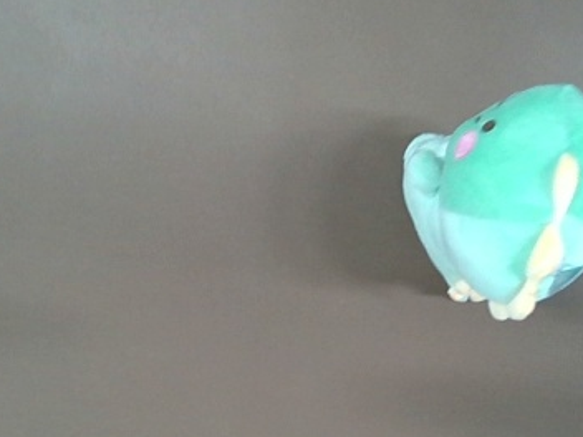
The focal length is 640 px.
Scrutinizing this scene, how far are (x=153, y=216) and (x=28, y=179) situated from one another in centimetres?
10.7

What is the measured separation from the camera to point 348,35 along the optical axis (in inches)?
19.96

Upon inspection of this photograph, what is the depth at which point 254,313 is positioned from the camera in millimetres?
542

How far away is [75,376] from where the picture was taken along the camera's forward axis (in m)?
0.56

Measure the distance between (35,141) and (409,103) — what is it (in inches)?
11.95

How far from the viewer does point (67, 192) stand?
0.54 meters

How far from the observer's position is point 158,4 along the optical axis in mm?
513

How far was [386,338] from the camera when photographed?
0.54 m

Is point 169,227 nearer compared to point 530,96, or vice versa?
point 530,96

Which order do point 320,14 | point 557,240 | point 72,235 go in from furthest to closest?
1. point 72,235
2. point 320,14
3. point 557,240

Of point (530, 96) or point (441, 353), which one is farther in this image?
point (441, 353)

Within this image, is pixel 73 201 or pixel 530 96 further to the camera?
pixel 73 201

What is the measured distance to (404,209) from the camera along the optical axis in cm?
52.2

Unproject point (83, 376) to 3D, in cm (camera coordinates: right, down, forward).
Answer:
(-18.5, 14.1, 55.9)

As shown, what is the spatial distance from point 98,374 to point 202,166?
208mm

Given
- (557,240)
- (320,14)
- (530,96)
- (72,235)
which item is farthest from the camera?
(72,235)

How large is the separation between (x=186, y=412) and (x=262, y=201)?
0.20 m

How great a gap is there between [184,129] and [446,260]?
230 mm

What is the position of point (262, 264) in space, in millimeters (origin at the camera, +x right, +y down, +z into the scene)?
(-24, 39, 535)

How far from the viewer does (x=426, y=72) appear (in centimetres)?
50.7

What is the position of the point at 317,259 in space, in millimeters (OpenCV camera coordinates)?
(21, 34, 532)

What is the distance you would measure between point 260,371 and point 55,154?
249mm

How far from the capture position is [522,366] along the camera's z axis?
0.53m
